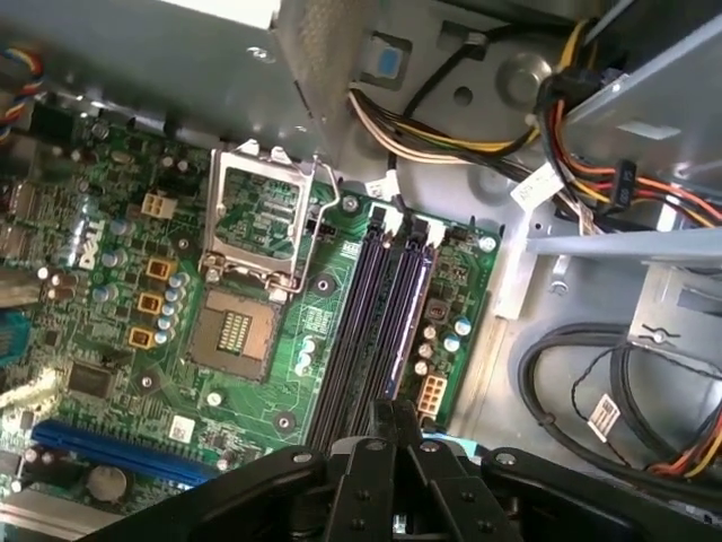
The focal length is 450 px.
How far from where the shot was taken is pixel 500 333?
0.24 m

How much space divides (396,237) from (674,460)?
6.37 inches

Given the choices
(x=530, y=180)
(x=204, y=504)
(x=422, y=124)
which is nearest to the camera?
(x=204, y=504)

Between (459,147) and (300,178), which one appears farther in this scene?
(459,147)

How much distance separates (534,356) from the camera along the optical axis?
23.5 centimetres

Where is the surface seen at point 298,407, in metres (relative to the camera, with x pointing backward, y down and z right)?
(-0.232, 0.068, -0.033)

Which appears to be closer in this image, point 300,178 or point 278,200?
point 300,178

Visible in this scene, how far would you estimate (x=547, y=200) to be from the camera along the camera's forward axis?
21.5 cm

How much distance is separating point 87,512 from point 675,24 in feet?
1.05

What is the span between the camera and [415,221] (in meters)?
0.21

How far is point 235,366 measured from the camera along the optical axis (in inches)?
8.99

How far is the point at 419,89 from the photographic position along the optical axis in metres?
0.23

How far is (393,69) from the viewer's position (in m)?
0.23

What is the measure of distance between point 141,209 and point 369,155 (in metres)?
0.12

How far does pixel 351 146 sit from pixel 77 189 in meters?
0.14

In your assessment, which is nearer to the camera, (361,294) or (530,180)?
(530,180)

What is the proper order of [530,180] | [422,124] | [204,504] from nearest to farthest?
[204,504]
[530,180]
[422,124]

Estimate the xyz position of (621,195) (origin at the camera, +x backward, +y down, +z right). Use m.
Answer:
(-0.197, -0.036, 0.115)

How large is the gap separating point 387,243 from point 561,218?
0.298ft

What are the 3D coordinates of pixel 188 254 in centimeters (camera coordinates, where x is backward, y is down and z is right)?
(-22.7, -1.1, -8.8)

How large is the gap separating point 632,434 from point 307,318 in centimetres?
18.6

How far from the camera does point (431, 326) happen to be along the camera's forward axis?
21.7 cm

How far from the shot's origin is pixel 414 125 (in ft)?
0.71
